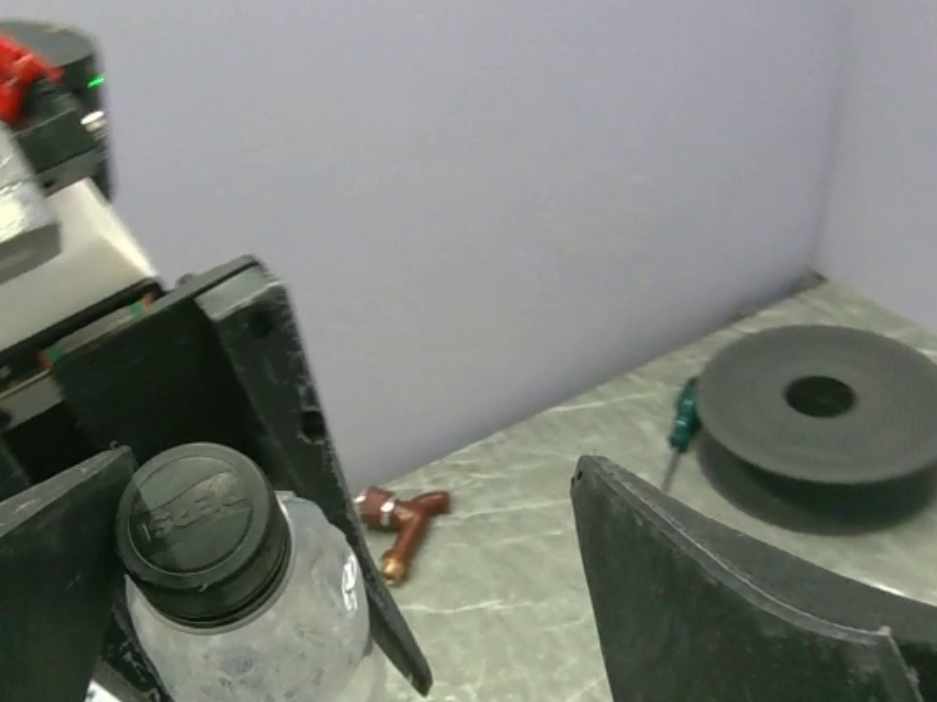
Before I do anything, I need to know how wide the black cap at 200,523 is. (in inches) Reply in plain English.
The real width of the black cap at 200,523 is roughly 1.1 inches.
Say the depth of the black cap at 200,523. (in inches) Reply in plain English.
The black cap at 200,523 has a depth from the camera of 5.3 inches.
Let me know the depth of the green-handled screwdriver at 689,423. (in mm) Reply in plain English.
The estimated depth of the green-handled screwdriver at 689,423 from the camera is 720 millimetres.
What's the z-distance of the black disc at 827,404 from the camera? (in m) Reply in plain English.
The camera is separated from the black disc at 827,404 by 0.657 metres.
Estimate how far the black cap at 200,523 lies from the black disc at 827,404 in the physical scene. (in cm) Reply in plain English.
The 3D distance between the black disc at 827,404 and the black cap at 200,523 comes to 67.1 centimetres.
